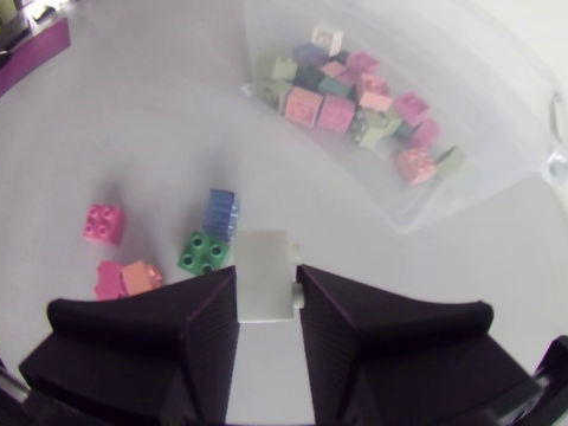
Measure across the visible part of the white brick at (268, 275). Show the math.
Real span ≈ 3.5 cm
Endpoints: (267, 231), (271, 321)
Apparent span = √((271 - 267)² + (321 - 231)²) = 90 px
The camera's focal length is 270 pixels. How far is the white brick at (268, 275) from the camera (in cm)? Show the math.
Depth = focal length × real span / apparent span = 270 × 3.5 / 90 = 10.5 cm
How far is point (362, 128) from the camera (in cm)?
19.4
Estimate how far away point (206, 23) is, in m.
0.376
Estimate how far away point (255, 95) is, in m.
0.297
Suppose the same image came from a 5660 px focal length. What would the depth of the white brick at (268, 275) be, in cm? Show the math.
Depth = focal length × real span / apparent span = 5660 × 3.5 / 90 = 220.1 cm
